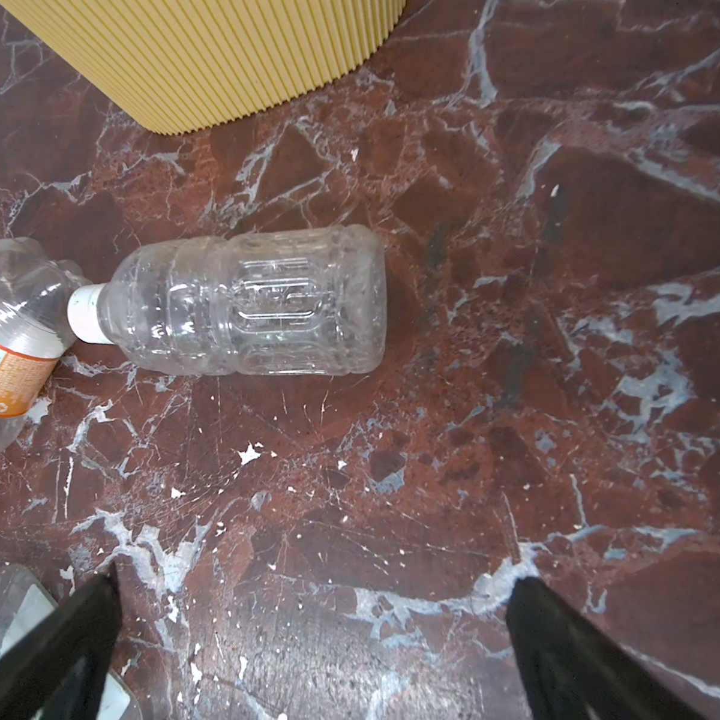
Hit the yellow bin at [193, 63] from its left side, as seen in the image: would it move toward the picture's middle?
Yes.
On which side should I place a label so it sits over the yellow bin at [193, 63], left or right?
Left.
